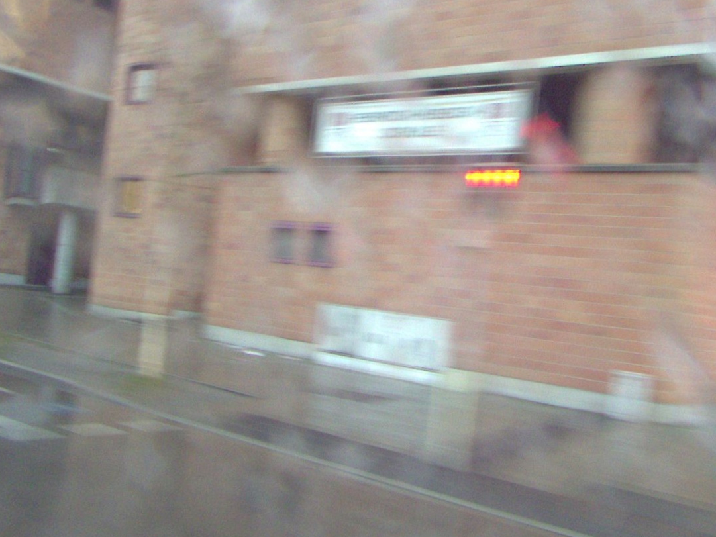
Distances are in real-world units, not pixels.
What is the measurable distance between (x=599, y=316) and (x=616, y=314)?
328 millimetres

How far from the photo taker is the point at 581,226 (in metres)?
12.3

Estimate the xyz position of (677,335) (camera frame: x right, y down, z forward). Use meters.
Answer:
(5.63, 1.11, 10.97)

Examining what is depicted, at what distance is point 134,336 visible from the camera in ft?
66.4

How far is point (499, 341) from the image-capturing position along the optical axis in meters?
13.0

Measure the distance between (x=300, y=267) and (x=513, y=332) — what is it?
5898 millimetres

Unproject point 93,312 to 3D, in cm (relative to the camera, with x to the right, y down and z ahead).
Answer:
(-831, 137, 2161)

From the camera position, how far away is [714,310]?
1160 centimetres

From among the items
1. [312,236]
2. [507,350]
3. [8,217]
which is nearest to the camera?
[507,350]

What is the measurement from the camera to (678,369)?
36.0ft

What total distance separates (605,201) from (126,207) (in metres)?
17.4

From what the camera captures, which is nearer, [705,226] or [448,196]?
[705,226]

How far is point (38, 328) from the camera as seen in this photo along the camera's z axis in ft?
56.8

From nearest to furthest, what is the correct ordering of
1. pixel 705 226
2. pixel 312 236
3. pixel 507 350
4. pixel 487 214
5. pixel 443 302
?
pixel 487 214 → pixel 705 226 → pixel 507 350 → pixel 443 302 → pixel 312 236

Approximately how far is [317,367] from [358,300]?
5.91 ft

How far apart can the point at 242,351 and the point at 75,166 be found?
19925mm

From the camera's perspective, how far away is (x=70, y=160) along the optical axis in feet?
106

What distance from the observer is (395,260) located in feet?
48.3

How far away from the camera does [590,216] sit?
12.2 meters

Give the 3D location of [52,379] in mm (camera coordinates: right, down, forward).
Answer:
(-4481, 1597, 10064)

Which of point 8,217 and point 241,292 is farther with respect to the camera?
point 8,217

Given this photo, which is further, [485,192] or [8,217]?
[8,217]

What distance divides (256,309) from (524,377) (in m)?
7.48
